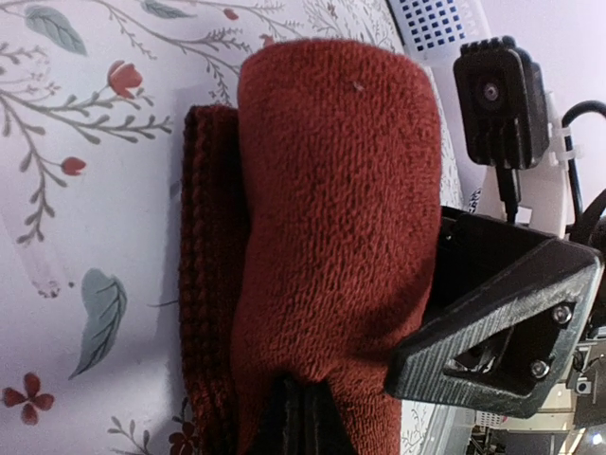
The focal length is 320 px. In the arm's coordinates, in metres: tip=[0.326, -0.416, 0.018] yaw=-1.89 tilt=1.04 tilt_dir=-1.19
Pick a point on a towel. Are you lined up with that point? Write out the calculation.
Towel: at (310, 218)
Where the gripper would land, going straight down: (301, 386)
Gap right in the picture ~ -0.017 m (measured in the arm's xy plane; from this camera angle, the point appears right of the landing spot)
Gap up in the picture ~ 0.050 m
Picture right, in the arm's axes = (cos(yaw), sin(yaw)) = (cos(-1.89), sin(-1.89)) = (-0.314, -0.949)
Picture up, in the arm's axes = (-sin(yaw), cos(yaw)) = (0.949, -0.314)
Move = gap right * picture right + gap up * picture up = -0.017 * (-0.314, -0.949) + 0.050 * (0.949, -0.314) = (0.053, 0.000) m
New position = tip + move = (0.326, -0.416) + (0.053, 0.000) = (0.379, -0.416) m
Length of the move = sqrt(0.053**2 + 0.000**2) = 0.053 m
Lined up (within 0.02 m)? 0.053 >= 0.02, so no
